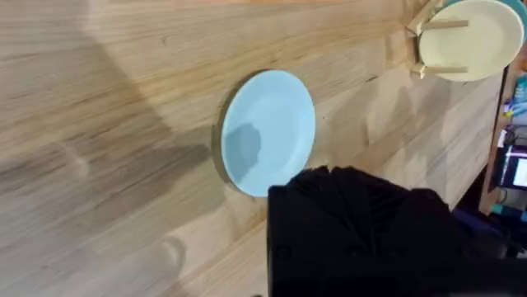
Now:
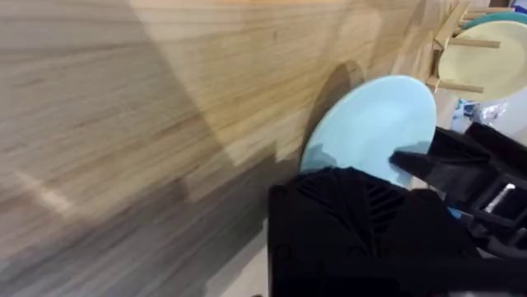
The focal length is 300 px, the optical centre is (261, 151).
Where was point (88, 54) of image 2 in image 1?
[13, 60]
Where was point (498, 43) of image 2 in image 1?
[466, 21]
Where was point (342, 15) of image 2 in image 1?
[240, 19]
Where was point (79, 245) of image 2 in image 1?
[23, 168]
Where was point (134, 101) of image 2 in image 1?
[48, 85]
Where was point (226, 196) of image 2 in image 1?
[143, 154]
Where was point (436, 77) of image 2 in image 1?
[422, 64]
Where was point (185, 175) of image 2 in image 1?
[98, 134]
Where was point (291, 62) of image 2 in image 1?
[188, 57]
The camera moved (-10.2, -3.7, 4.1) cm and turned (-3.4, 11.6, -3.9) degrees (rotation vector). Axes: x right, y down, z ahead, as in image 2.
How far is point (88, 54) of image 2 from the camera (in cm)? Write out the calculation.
In image 1: (13, 60)
Lens distortion: small
Corrected for the turn = (13, 60) rotated by (3.4, -11.6, 3.9) degrees = (-111, -7)
Disparity in x = -111 − 88 = -199 px
Pixels from centre = -111 − 261 = -372 px
Depth = (focal length × move right − pixels from centre × move ahead) ÷ disparity = (300 × (-10.2) − (-372) × 4.1) ÷ (-199) = (-3060 − (-1525.2)) ÷ (-199) = -1534.8 ÷ (-199) = 7.7 cm
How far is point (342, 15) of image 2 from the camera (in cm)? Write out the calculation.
In image 1: (240, 19)
Lens distortion: small
Corrected for the turn = (240, 19) rotated by (3.4, -11.6, 3.9) degrees = (186, -11)
Disparity in x = 186 − 342 = -156 px
Pixels from centre = 186 − 261 = -75 px
Depth = (focal length × move right − pixels from centre × move ahead) ÷ disparity = (300 × (-10.2) − (-75) × 4.1) ÷ (-156) = (-3060 − (-307.5)) ÷ (-156) = -2752.5 ÷ (-156) = 17.6 cm
